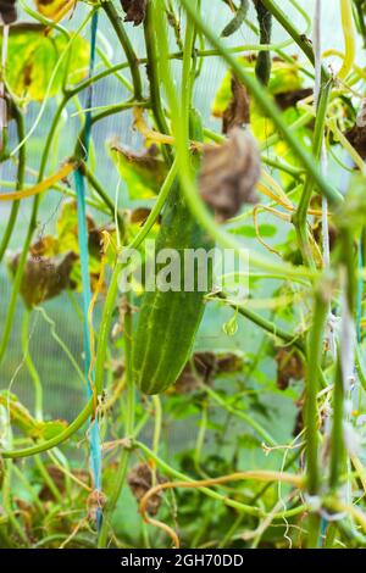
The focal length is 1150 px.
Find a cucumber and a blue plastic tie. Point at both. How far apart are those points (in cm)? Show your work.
Cucumber: pixel (168, 307), depth ≈ 86.5 cm
Blue plastic tie: pixel (86, 282), depth ≈ 94.3 cm
Difference in the image plane ≈ 7.1 cm
Depth difference = 94.3 - 86.5 = 7.8 cm
Straight-line distance = √(difference in the image plane² + depth difference²) = √(7.1² + 7.8²) = 10.5 cm
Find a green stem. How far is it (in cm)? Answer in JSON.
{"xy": [315, 388], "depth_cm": 64.8}
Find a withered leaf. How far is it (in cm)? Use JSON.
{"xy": [229, 173], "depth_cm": 56.2}
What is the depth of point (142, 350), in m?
0.882
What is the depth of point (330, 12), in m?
1.289
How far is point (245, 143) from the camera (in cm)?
56.8
